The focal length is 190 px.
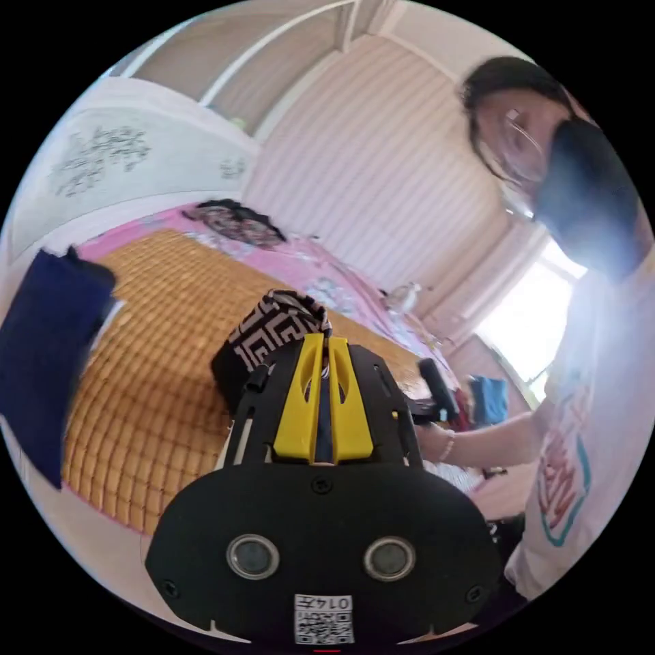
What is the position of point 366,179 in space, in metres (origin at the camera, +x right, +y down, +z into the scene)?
(0.369, -1.541, 1.538)

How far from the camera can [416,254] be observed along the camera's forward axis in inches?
81.47

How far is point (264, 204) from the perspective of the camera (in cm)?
164.3

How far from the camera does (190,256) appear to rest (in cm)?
61.1

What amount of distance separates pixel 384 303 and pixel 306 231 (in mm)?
1117

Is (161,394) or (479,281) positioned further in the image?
(479,281)

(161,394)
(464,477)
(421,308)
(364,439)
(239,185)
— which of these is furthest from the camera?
(421,308)

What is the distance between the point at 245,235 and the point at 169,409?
1.02 m

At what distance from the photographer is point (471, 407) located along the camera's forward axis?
31.94 inches

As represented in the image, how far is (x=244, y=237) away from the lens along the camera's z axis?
97.0 cm

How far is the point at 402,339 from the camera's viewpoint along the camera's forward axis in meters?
1.38

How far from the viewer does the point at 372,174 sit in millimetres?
1499

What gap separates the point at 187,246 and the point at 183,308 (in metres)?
0.40

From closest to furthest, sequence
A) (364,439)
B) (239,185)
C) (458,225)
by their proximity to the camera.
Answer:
(364,439) < (239,185) < (458,225)

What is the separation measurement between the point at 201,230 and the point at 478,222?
2867 mm

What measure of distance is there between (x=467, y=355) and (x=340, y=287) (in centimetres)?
178.4

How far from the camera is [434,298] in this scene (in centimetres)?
246.4

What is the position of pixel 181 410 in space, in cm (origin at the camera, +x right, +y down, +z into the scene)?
(-29.1, 14.9, 29.1)

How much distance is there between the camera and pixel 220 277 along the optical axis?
0.65 metres

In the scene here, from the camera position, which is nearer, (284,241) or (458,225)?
(284,241)

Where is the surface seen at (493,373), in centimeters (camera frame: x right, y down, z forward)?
(178.2, 43.0, 161.0)

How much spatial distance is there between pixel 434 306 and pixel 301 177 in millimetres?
2340

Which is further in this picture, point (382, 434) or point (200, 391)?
point (200, 391)
